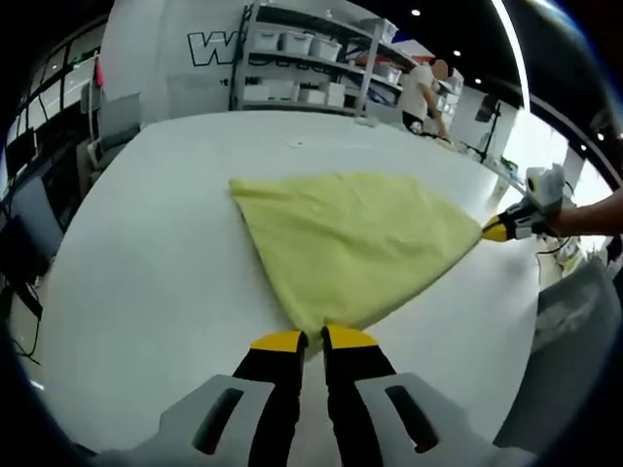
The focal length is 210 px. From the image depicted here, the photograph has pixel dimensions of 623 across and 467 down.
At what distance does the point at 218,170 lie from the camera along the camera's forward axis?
11.74 inches

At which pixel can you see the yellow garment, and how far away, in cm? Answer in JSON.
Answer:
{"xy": [350, 238], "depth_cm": 19.7}

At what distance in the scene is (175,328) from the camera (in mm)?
113

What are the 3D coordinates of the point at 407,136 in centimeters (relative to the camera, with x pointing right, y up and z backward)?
(53.5, 56.3, -102.4)

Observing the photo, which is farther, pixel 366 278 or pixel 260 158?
pixel 260 158

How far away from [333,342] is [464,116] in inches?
220.30

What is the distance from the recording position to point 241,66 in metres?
1.741

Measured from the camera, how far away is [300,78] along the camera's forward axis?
7.284 feet

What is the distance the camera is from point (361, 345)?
8.5 centimetres

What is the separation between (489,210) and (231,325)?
0.625m

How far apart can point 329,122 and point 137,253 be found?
0.874 meters

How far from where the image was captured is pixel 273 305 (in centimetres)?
14.6

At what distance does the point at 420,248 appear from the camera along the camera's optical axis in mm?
215

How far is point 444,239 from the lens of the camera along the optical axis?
0.799 ft

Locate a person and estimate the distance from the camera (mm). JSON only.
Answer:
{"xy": [423, 92], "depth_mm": 1275}

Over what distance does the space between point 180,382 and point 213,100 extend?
2656mm

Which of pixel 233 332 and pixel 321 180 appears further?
pixel 321 180

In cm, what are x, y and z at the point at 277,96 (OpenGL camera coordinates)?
(-41.7, 152.1, -191.3)

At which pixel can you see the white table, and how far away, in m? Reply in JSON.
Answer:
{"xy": [146, 253], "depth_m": 0.153}
